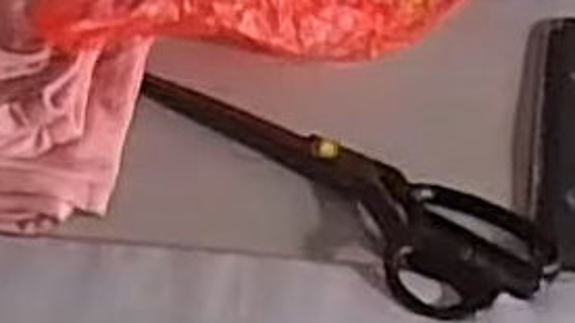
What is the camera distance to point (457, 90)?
2.758 feet

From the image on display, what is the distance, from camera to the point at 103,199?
0.765m

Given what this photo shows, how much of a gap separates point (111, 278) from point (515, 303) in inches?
8.52

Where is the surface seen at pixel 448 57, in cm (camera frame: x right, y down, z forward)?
(10.4, -6.8, 86.3)

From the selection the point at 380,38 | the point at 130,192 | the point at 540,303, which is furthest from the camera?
the point at 380,38

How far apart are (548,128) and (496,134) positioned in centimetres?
3.6

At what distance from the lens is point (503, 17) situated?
89.7 cm

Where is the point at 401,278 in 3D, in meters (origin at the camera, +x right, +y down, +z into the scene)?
(0.061, 0.063, 0.713)

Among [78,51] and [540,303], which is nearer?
[540,303]

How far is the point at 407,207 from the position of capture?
2.500 ft

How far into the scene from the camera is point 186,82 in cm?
83.9

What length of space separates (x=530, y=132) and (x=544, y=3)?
0.418 ft

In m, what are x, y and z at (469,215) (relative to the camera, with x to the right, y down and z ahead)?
(0.104, 0.031, 0.760)

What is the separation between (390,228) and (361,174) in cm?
4.3

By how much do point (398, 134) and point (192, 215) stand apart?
0.138 metres

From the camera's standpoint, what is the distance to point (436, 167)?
2.575ft

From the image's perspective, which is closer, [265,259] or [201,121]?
[265,259]

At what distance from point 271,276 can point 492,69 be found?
0.240 m

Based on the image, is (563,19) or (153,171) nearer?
(153,171)

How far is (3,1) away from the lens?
871mm

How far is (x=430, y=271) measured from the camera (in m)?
0.721

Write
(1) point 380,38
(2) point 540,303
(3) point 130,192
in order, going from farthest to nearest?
1. (1) point 380,38
2. (3) point 130,192
3. (2) point 540,303

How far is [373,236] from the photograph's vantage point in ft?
2.470
